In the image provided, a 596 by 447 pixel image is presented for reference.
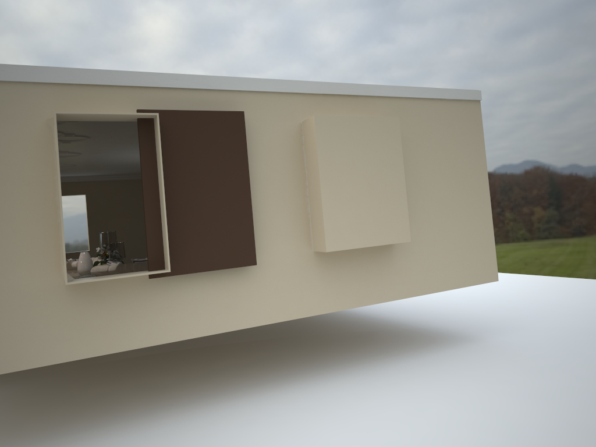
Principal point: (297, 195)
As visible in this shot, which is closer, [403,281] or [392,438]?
[392,438]

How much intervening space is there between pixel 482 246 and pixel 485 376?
1773 mm

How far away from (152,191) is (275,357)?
119 inches

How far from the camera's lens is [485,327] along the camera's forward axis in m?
7.09

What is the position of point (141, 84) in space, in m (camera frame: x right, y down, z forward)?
(-1.40, -1.00, 4.63)

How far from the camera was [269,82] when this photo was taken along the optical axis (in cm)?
521

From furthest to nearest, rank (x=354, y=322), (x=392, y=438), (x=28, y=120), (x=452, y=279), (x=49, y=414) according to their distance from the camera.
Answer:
(x=354, y=322) > (x=452, y=279) > (x=49, y=414) > (x=28, y=120) > (x=392, y=438)

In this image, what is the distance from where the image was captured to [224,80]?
197 inches

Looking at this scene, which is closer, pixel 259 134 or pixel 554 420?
pixel 554 420

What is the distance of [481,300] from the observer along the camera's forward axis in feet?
29.8

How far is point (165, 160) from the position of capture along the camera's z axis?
456 centimetres

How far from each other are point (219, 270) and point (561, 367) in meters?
3.55

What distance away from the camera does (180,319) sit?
4.64m

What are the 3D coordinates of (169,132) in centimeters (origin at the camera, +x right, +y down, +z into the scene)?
(-115, -57, 460)

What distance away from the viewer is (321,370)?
18.9ft

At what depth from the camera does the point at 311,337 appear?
24.2ft

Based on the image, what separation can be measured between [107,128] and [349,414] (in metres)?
4.78

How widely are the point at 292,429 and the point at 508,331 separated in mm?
3793

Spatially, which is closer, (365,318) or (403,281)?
(403,281)

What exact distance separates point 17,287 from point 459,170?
4855 millimetres

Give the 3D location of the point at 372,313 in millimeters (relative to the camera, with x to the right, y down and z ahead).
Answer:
(1268, 1994, 8741)

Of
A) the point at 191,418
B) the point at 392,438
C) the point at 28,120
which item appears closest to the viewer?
the point at 392,438

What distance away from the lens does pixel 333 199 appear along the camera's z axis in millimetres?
5135
